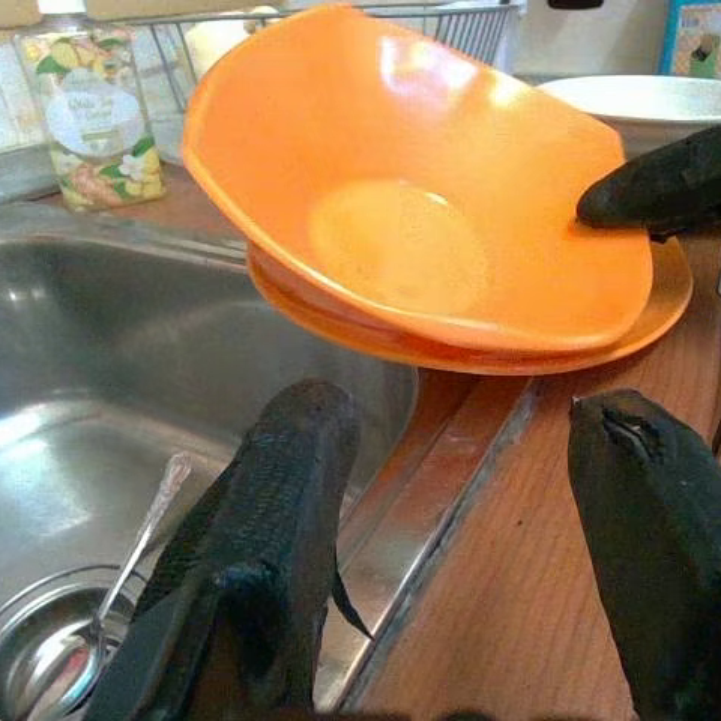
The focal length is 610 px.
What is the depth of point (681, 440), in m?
0.079
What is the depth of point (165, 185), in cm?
48.9
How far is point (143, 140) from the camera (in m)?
0.457
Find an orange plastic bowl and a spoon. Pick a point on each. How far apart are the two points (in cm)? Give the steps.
Orange plastic bowl: at (407, 176), depth ≈ 30.7 cm
Spoon: at (63, 682), depth ≈ 32.8 cm
Gap across the image ≈ 32.6 cm
Depth gap = 32.8 − 30.7 = 2.1 cm
Total distance = √(gap across the image² + depth gap²) = √(32.6² + 2.1²) = 32.7 cm
